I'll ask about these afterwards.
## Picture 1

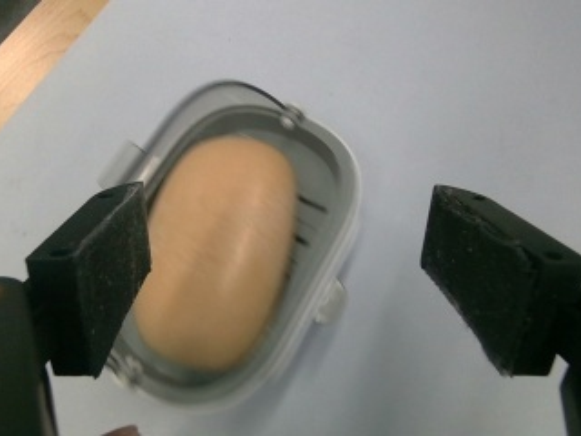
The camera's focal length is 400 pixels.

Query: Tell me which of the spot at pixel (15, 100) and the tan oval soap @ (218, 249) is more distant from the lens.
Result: The spot at pixel (15, 100)
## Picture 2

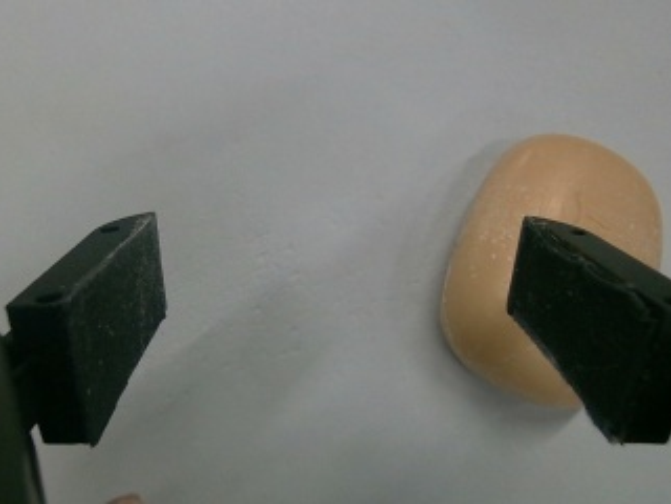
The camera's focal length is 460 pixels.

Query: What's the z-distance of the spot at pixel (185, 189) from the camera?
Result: 6.1 inches
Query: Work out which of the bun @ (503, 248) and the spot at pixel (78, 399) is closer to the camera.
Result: The spot at pixel (78, 399)
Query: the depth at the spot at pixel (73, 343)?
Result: 2.6 inches
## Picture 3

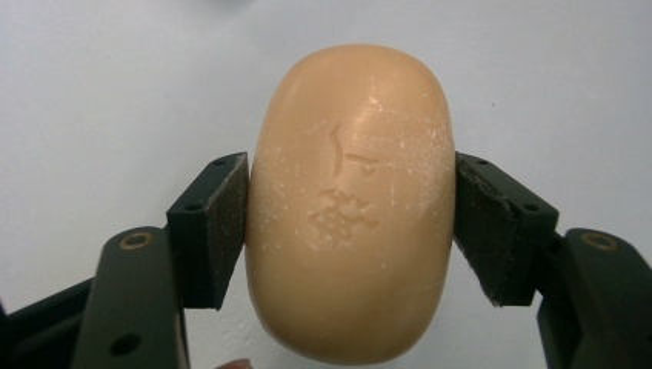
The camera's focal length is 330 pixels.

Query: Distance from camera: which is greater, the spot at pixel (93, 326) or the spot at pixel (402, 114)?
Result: The spot at pixel (402, 114)
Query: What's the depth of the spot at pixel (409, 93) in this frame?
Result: 3.3 inches
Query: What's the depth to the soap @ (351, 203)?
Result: 3.0 inches
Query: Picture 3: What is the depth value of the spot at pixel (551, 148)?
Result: 7.5 inches
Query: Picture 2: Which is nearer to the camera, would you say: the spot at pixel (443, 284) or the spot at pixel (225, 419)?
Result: The spot at pixel (225, 419)
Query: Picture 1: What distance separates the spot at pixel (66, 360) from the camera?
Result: 2.9 inches
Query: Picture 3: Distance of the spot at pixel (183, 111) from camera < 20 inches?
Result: Yes
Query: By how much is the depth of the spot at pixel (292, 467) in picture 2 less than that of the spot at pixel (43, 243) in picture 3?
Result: 2.5 inches
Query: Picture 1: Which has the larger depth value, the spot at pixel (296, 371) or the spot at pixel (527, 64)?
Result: The spot at pixel (527, 64)
